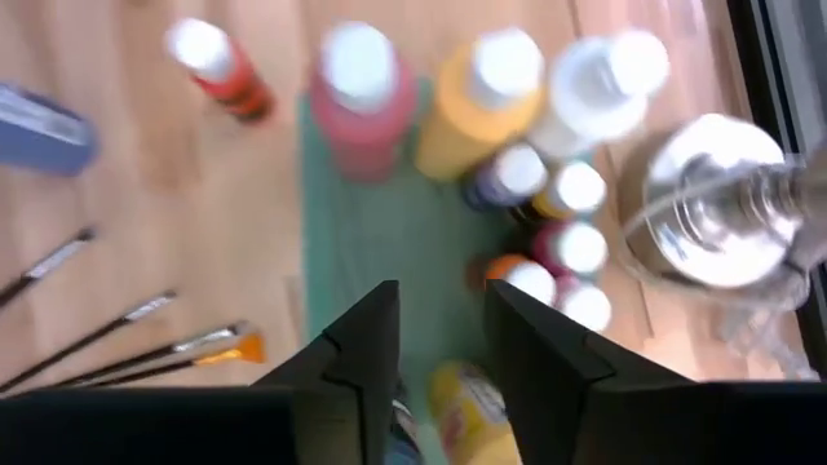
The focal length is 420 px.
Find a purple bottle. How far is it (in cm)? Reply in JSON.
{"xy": [47, 136], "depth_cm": 26.0}
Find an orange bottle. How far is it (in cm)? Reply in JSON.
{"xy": [486, 88], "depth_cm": 16.8}
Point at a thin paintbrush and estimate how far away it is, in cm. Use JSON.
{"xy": [159, 301], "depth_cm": 30.3}
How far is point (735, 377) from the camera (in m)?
0.34
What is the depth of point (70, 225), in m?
0.30
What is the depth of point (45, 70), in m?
0.30
